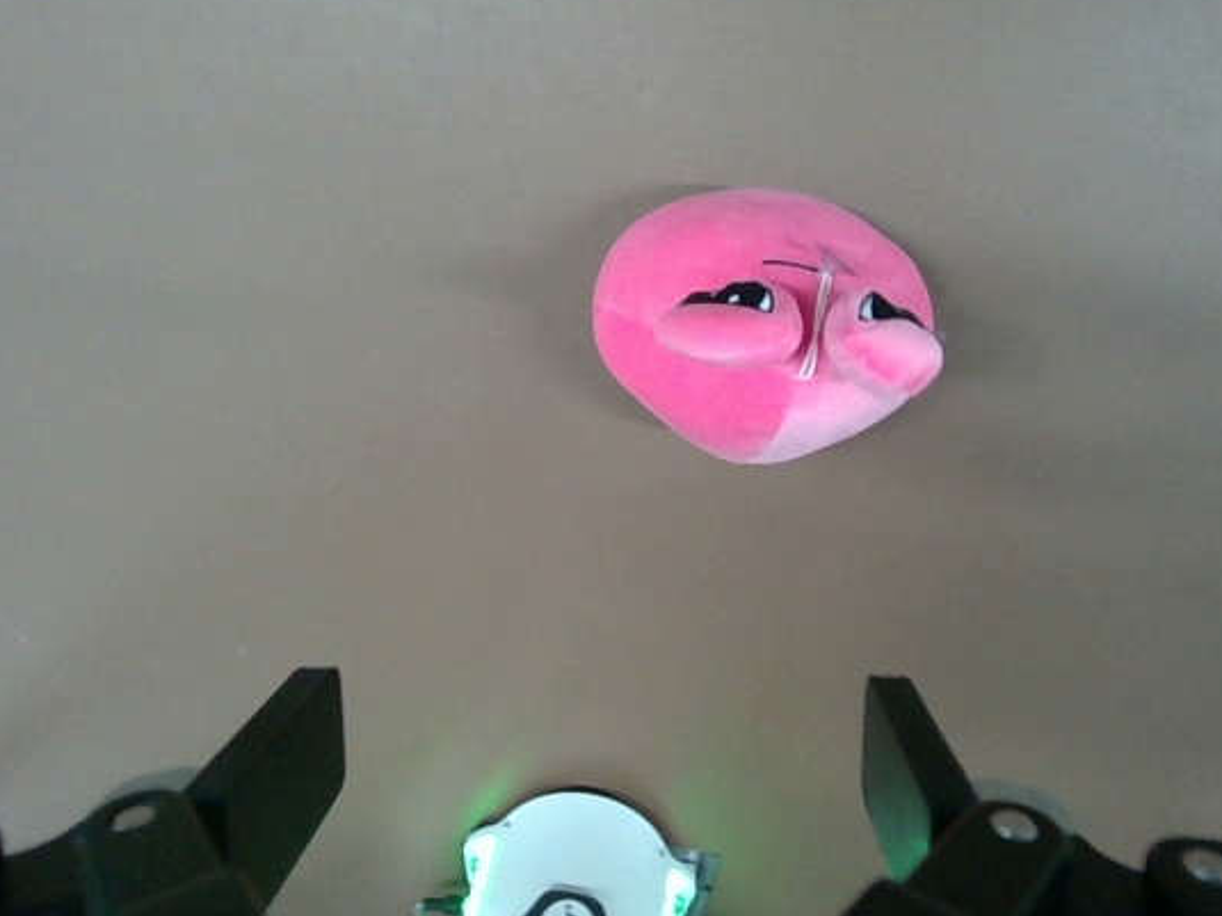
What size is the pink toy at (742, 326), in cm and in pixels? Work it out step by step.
True span ≈ 16.9 cm
Edges: (611, 371), (914, 269)
Span in the image = √((914 - 611)² + (371 - 269)²) = 320 px
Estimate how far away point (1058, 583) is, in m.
0.579
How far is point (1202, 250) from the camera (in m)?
0.506
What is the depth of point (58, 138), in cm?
54.5
